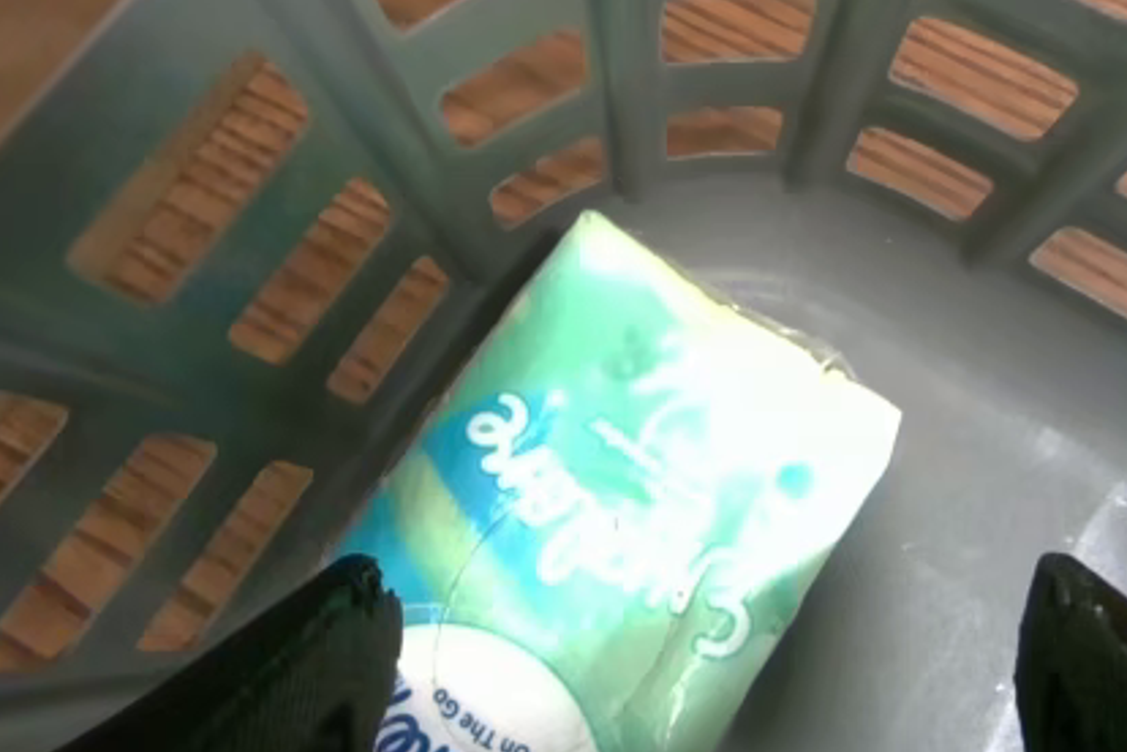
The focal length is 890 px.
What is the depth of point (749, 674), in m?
0.109
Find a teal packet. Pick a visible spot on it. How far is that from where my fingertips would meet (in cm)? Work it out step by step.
Where the fingertips would meet: pixel (662, 607), depth ≈ 9.5 cm
Teal packet: pixel (608, 513), depth ≈ 10.9 cm
Forward = object depth - fingertip depth = 10.9 - 9.5 = 1.4 cm
Right of the fingertips ≈ -0.7 cm
Down from the fingertips ≈ -0.7 cm
Distance = √(forward² + right² + down²) = √(1.4² + (-0.7)² + (-0.7)²) = 1.7 cm
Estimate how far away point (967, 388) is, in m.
0.134
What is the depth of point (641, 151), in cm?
12.4
